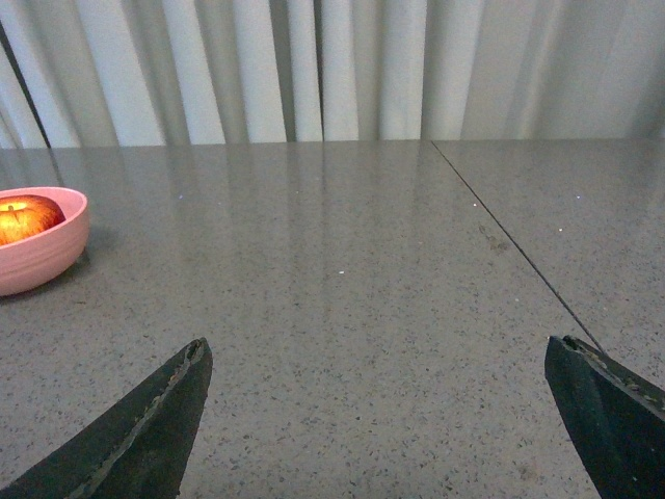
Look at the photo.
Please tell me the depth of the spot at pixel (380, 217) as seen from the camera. 0.454 meters
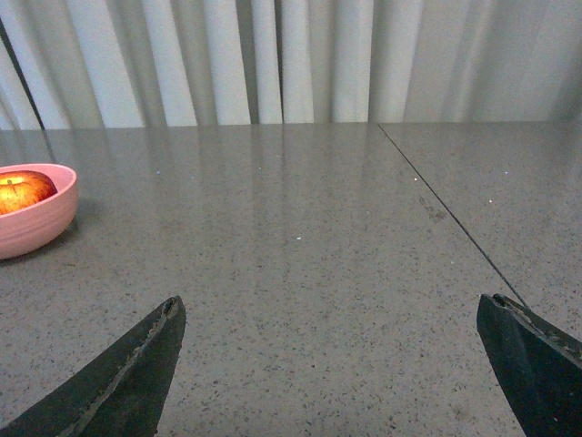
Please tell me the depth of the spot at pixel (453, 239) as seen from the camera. 0.356 meters
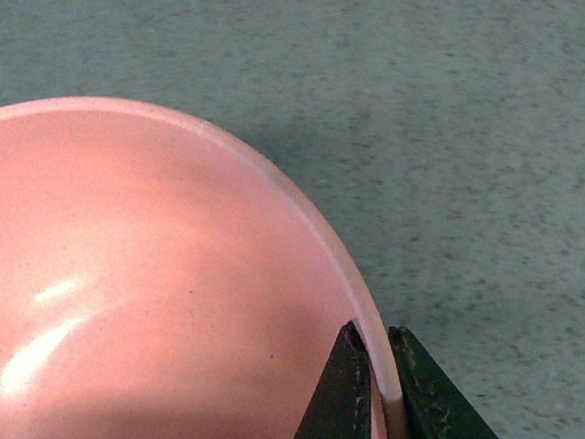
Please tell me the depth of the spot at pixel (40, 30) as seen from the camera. 0.367 meters
